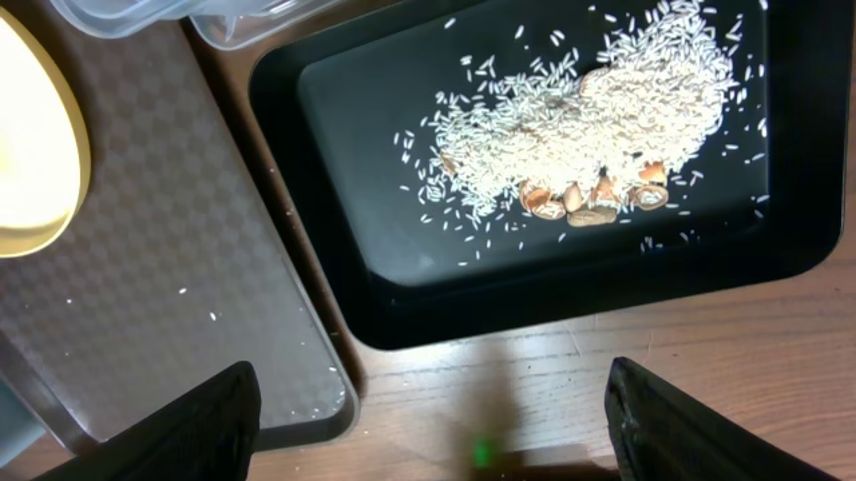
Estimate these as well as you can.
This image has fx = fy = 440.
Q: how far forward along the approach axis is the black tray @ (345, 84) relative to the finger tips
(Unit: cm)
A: 19 cm
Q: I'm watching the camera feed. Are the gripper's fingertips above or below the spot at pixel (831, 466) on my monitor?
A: above
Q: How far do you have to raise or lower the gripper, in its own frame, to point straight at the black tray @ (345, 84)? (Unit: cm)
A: 5 cm up
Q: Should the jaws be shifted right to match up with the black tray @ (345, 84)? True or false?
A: false
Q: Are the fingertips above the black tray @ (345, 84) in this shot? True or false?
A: false
